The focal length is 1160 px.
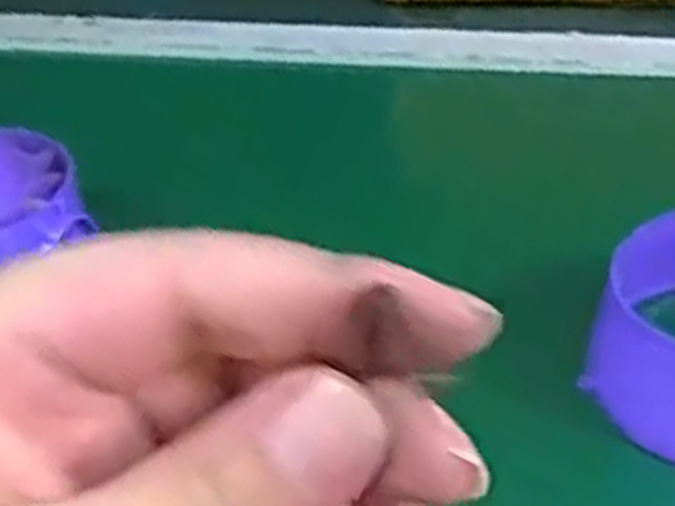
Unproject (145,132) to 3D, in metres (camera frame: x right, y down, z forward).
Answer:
(-0.212, -0.133, 1.277)

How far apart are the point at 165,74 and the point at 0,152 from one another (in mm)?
610

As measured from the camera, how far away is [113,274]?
16.7 centimetres

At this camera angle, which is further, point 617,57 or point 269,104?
point 269,104

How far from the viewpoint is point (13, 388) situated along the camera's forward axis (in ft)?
0.549

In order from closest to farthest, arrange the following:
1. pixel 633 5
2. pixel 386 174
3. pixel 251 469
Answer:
pixel 251 469 → pixel 633 5 → pixel 386 174

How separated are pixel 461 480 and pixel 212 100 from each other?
1.077 m

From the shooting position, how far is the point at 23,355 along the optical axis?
168mm

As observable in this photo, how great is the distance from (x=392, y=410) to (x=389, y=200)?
1.008 meters

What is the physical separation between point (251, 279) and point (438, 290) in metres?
0.027

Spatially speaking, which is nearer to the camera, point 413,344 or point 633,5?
point 413,344

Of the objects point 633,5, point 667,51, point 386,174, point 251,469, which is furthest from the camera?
point 386,174

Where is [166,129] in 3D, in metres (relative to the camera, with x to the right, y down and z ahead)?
(-0.187, -0.135, 1.263)

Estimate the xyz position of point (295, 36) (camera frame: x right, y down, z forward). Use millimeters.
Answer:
(-29, -150, 805)

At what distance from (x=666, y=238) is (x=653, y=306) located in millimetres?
68

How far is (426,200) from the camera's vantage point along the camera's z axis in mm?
1147

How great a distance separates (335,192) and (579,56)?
0.491 meters

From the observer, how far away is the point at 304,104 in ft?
3.859

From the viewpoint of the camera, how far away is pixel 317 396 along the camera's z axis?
0.166 meters

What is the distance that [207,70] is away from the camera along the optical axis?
1.201 m

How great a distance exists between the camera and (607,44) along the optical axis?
0.748 metres

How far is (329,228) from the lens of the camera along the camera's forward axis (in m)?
1.230

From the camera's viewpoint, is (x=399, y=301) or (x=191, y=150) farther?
(x=191, y=150)
